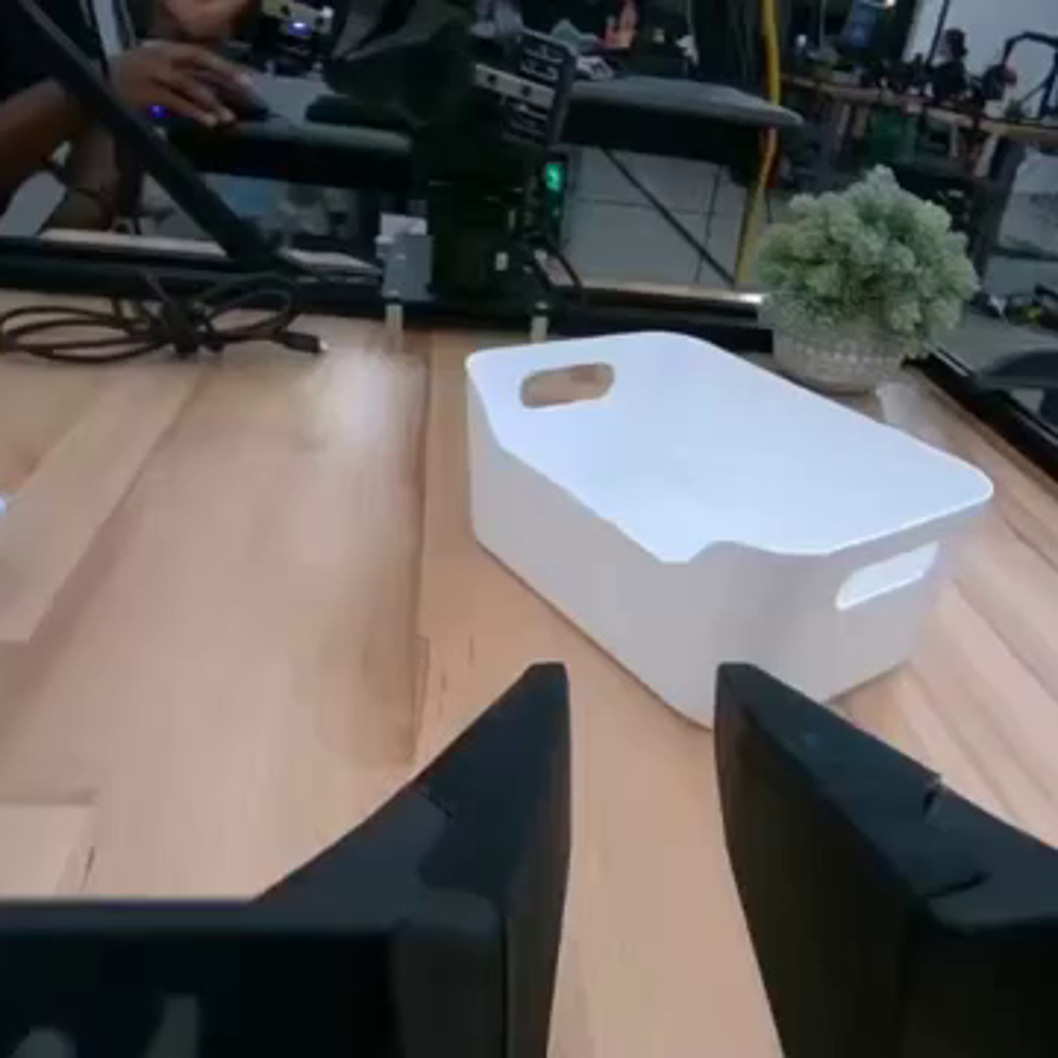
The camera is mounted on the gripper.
Input: How far away does the white bin sit from the point where this was shot? Reply in plain English.
Output: The depth is 45.2 centimeters.
Input: Estimate the white bin's real width, not how big it looks in the image. Reply in plain English.
Output: Close to 20.0 centimeters.
